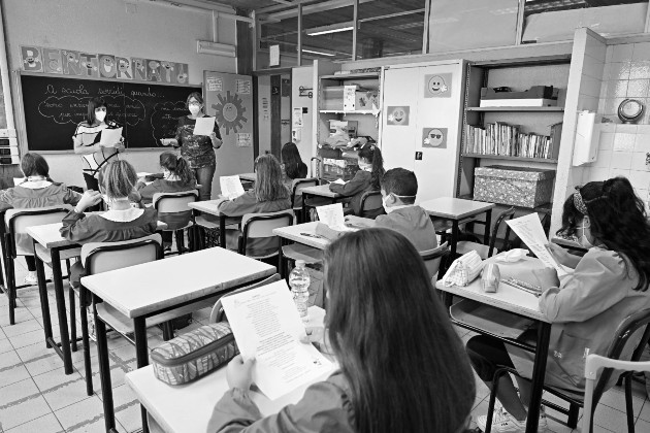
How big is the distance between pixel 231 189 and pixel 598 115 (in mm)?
3536

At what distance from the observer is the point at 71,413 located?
7.49ft

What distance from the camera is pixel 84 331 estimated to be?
2.39m

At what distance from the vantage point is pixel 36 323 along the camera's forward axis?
10.7 ft

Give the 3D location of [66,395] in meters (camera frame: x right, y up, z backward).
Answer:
(-1.39, -0.96, -2.44)

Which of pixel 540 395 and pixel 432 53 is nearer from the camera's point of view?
pixel 540 395

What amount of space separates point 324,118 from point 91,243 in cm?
484

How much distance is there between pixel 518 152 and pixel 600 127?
2.59 feet

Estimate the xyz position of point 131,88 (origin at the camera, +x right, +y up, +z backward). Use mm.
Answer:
(-2897, 1924, -6793)

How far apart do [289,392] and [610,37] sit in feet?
15.3

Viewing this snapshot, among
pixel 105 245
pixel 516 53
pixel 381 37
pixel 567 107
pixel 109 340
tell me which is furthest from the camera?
pixel 381 37

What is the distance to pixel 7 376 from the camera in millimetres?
2613

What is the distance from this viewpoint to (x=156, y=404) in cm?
117

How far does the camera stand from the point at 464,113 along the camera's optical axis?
16.8 feet

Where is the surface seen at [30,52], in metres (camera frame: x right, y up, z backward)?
(-3.82, 2.14, -5.89)

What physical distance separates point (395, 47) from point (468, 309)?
4.87m

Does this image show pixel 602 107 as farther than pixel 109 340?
Yes

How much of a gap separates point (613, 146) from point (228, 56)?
610cm

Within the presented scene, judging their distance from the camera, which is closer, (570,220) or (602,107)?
(570,220)

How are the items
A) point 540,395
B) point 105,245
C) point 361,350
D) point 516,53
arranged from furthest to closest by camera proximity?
point 516,53
point 105,245
point 540,395
point 361,350

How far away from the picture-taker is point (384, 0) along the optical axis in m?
6.22

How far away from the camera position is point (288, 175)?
498 cm

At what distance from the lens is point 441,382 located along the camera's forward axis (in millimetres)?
829
